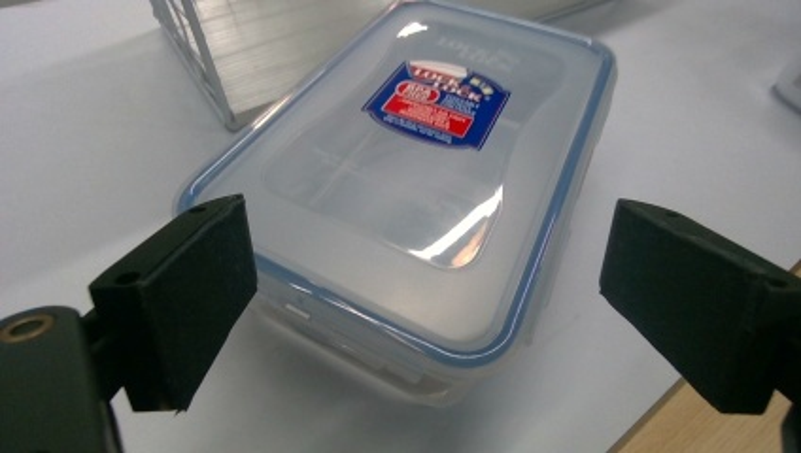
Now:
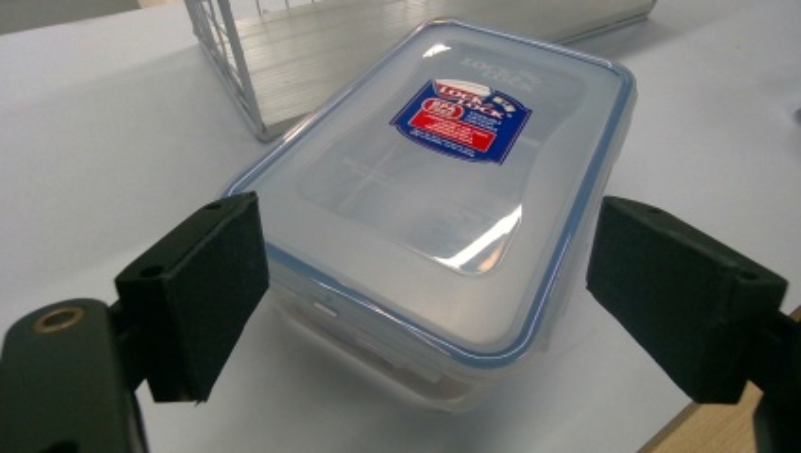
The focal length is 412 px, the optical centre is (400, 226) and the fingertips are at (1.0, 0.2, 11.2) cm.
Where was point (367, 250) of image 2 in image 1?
[340, 246]
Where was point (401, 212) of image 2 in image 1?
[375, 204]
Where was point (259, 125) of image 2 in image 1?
[227, 113]
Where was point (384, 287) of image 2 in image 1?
[359, 285]
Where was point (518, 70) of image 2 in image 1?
[496, 50]
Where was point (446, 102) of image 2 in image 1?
[421, 86]
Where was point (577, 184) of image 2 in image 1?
[558, 167]
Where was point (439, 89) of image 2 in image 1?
[413, 72]
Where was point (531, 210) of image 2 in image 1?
[512, 196]
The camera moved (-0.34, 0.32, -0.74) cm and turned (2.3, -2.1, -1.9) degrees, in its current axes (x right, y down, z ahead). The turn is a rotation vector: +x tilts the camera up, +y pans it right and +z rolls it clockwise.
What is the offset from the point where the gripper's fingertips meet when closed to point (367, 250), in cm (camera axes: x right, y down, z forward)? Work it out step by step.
Match in image 1: (340, 246)
Lens distortion: small
Without the rotation = (340, 246) rotated by (-2.3, 2.1, 1.9) degrees = (354, 261)
Parallax in x = 354 - 367 = -13 px
Pixels from centre = 354 - 400 = -46 px
Depth = (focal length * move right - pixels from centre * move ahead) / parallax = (412 * (-0.34) - (-46) * (-0.74)) / (-13) = (-140.08 - 34.04) / (-13) = -174.12 / (-13) = 13.4 cm
Right of the camera = (x - centre x) * depth / focal length = (367 - 400) * 13.4 / 412 = -1.1 cm
Down from the camera = (y - centre y) * depth / focal length = (250 - 226) * 13.4 / 412 = 0.8 cm
Offset = (right, down, depth) - fingertips = (-1.1, 0.8, 13.4) - (1.0, 0.2, 11.2) = (-2.1, 0.6, 2.2) cm
Between the fingers? no
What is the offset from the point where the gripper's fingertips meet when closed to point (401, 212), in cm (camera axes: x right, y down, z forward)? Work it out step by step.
Match in image 1: (375, 204)
Lens distortion: small
Without the rotation = (375, 204) rotated by (-2.3, 2.1, 1.9) degrees = (391, 220)
Parallax in x = 391 - 401 = -10 px
Pixels from centre = 391 - 400 = -9 px
Depth = (focal length * move right - pixels from centre * move ahead) / parallax = (412 * (-0.34) - (-9) * (-0.74)) / (-10) = (-140.08 - 6.66) / (-10) = -146.74 / (-10) = 14.7 cm
Right of the camera = (x - centre x) * depth / focal length = (401 - 400) * 14.7 / 412 = 0.0 cm
Down from the camera = (y - centre y) * depth / focal length = (212 - 226) * 14.7 / 412 = -0.5 cm
Offset = (right, down, depth) - fingertips = (0.0, -0.5, 14.7) - (1.0, 0.2, 11.2) = (-1.0, -0.7, 3.5) cm
Between the fingers? no
